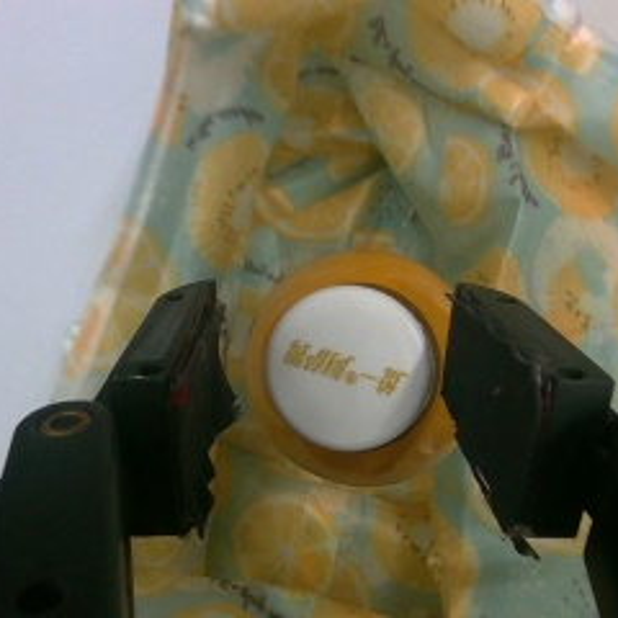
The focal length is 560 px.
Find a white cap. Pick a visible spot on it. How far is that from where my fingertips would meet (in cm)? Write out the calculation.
Where the fingertips would meet: at (330, 346), depth ≈ 11.4 cm
White cap: at (348, 364), depth ≈ 9.8 cm
Forward = object depth - fingertip depth = 9.8 - 11.4 = -1.6 cm
Right of the fingertips ≈ 0.2 cm
Down from the fingertips ≈ 0.2 cm
Distance = √(forward² + right² + down²) = √((-1.6)² + 0.2² + 0.2²) = 1.6 cm
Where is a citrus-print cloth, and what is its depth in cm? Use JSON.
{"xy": [444, 132], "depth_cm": 19.4}
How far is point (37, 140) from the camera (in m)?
0.305
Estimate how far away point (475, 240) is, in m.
0.193
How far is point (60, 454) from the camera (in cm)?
6.5
